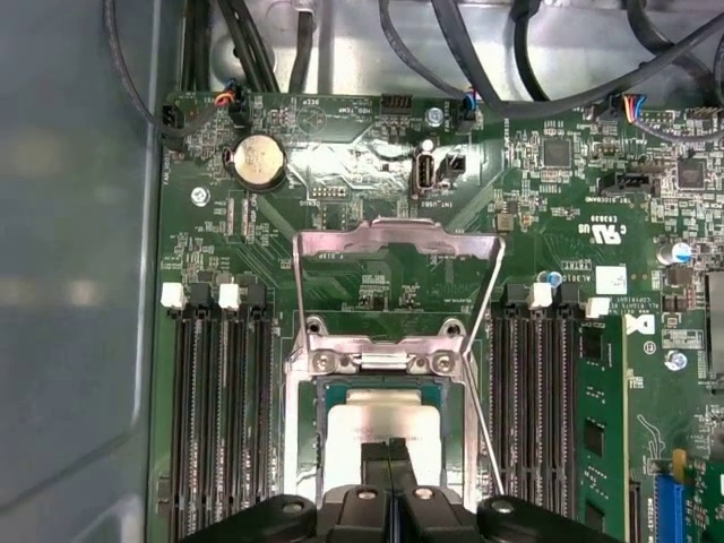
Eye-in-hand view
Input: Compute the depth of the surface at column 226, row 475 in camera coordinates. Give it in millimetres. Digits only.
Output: 172
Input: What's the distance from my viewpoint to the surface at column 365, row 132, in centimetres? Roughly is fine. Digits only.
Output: 18
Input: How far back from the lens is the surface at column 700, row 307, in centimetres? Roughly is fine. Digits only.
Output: 18
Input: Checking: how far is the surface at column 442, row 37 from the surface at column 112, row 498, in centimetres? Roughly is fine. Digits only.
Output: 23
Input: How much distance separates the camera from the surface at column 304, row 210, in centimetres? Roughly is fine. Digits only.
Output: 18
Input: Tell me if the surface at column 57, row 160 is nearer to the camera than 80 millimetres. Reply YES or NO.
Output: NO
